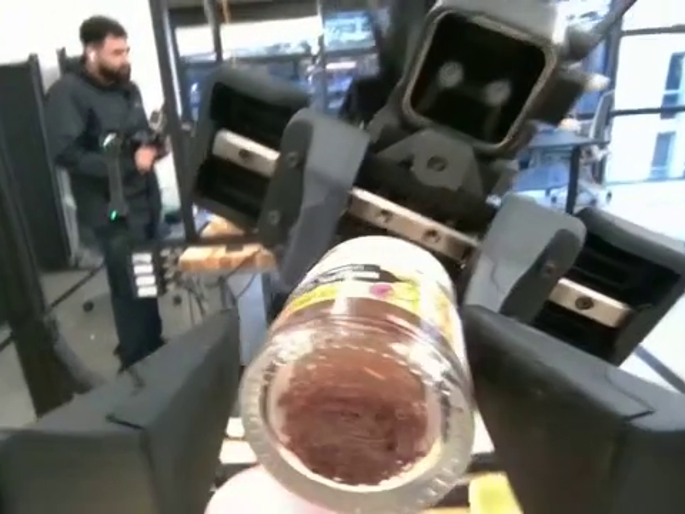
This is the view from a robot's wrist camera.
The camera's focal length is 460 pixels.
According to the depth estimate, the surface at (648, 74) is 4.32m from the camera.
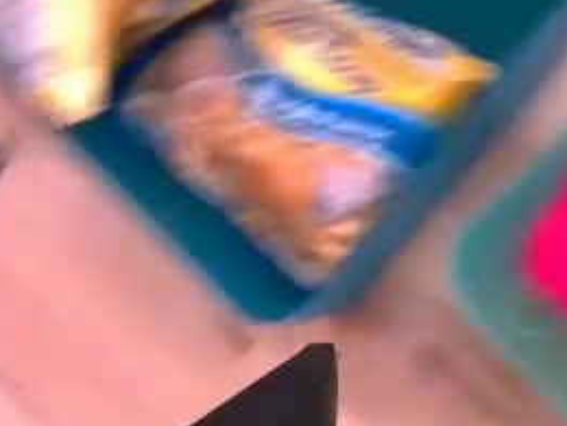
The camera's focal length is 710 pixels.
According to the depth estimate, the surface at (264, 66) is 0.28m from the camera.
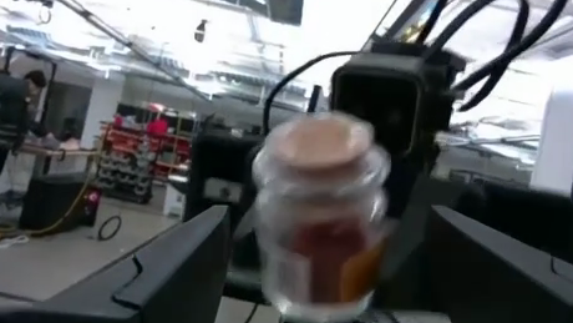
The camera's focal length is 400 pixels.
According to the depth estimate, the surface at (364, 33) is 3.90m from the camera.
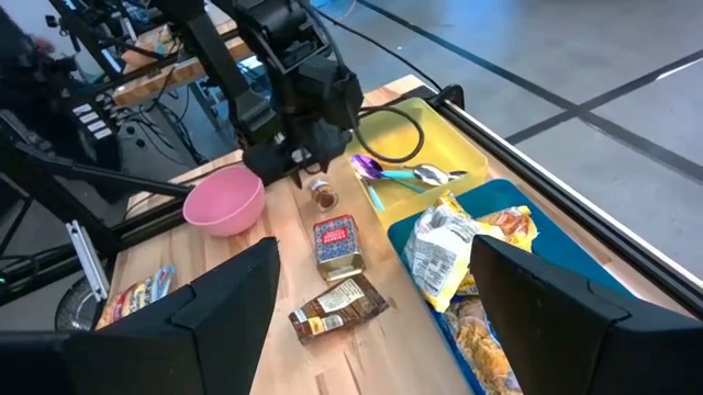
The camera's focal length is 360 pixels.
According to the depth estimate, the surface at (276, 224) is 0.65m from the camera.
